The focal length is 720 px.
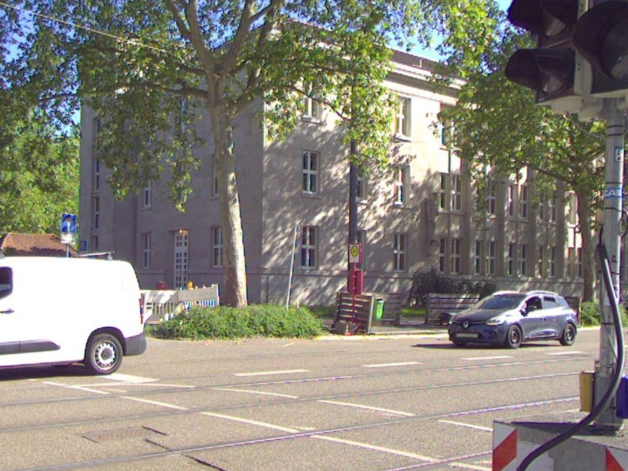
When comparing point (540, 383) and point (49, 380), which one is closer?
point (49, 380)

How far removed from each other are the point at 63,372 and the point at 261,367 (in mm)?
3219

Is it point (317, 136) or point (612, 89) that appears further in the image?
point (317, 136)

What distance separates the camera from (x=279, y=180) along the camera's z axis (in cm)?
3411

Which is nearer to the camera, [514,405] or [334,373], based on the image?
[514,405]

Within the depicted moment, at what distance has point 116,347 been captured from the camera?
11083 mm

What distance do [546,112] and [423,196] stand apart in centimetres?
3745

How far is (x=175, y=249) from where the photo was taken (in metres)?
39.0

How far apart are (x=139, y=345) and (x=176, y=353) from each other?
3.04 m

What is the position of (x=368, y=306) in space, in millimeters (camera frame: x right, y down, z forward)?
(1635, 2141, 22969)

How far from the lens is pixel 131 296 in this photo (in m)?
11.4

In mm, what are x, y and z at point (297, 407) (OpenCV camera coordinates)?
(-205, 1929, 8405)

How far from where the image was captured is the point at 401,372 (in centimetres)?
1195

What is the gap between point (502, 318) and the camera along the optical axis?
63.5 feet

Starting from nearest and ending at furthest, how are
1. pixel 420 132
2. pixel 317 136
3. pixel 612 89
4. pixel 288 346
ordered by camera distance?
pixel 612 89 < pixel 288 346 < pixel 317 136 < pixel 420 132

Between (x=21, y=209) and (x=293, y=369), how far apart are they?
64.0m

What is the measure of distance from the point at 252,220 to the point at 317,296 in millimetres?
5023

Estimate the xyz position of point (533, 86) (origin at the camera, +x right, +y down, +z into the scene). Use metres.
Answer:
(1.11, -0.73, 3.98)

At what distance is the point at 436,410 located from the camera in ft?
28.5

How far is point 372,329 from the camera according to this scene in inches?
897

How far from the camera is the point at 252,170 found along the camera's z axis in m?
33.7

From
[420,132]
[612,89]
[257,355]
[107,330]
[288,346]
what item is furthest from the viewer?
[420,132]

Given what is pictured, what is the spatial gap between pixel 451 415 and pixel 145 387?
3.98 m
